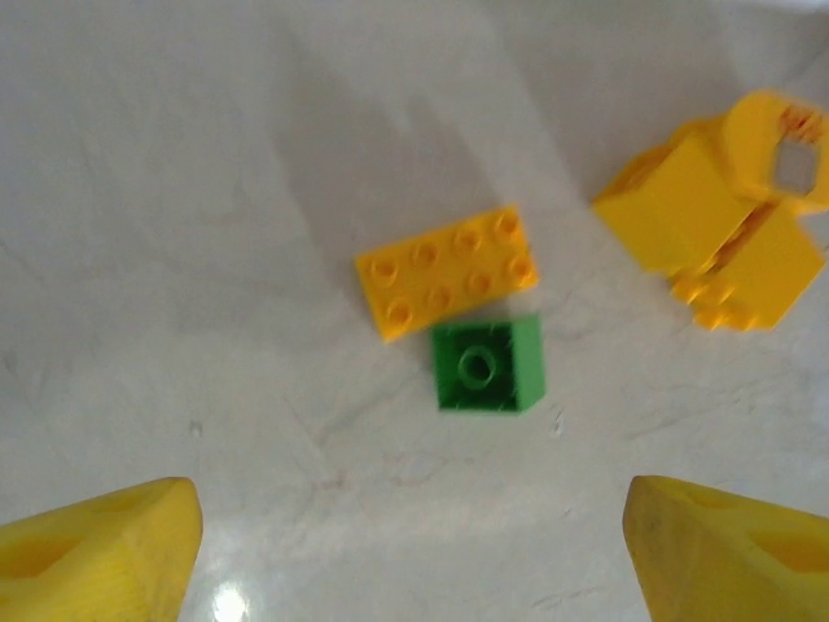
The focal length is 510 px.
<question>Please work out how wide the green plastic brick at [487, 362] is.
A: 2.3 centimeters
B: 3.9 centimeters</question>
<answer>B: 3.9 centimeters</answer>
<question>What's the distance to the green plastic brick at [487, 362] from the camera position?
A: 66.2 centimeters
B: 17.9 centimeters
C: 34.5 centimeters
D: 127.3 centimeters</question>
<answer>B: 17.9 centimeters</answer>
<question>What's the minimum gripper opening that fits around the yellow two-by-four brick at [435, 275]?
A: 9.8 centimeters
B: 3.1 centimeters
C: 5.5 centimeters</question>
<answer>B: 3.1 centimeters</answer>
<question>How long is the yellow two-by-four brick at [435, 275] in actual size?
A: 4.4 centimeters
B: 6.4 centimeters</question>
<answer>B: 6.4 centimeters</answer>
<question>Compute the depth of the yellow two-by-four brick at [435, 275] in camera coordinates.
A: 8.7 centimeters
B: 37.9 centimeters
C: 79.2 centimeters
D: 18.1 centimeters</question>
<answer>D: 18.1 centimeters</answer>
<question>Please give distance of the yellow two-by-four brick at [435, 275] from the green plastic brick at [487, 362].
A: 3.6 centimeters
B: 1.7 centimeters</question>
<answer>A: 3.6 centimeters</answer>
